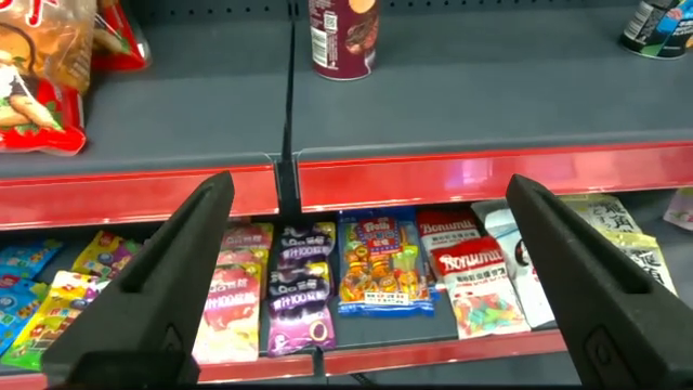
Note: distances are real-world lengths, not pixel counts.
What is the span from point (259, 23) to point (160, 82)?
0.564ft

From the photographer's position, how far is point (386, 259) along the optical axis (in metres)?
0.655

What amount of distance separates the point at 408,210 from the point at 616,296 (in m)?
0.667

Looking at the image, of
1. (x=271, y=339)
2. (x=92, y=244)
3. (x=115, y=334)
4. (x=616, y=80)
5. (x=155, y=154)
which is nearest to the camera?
(x=115, y=334)

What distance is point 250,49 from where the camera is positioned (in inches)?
16.54

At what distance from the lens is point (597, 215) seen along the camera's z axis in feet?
2.454

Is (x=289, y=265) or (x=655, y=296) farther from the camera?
(x=289, y=265)

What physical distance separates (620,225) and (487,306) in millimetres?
370

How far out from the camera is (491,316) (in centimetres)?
60.6

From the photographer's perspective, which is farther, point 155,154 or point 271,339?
point 271,339

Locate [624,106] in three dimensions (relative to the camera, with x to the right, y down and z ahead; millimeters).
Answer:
(255, -89, 325)

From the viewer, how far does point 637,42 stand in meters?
0.399

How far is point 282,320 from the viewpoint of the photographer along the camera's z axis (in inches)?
23.71

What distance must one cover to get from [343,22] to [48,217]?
0.302 meters

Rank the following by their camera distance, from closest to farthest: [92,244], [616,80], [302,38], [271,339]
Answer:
[616,80] < [302,38] < [271,339] < [92,244]

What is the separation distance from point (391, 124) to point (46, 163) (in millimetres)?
282

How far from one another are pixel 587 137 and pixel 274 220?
574 mm

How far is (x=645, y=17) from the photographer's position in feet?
1.272

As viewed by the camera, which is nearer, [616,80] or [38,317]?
[616,80]

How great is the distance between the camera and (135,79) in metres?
0.380

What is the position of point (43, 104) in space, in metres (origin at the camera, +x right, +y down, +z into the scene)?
(-0.251, -0.082, 0.291)

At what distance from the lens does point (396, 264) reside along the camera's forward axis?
649mm

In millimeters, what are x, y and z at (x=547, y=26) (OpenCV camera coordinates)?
(259, -229, 456)
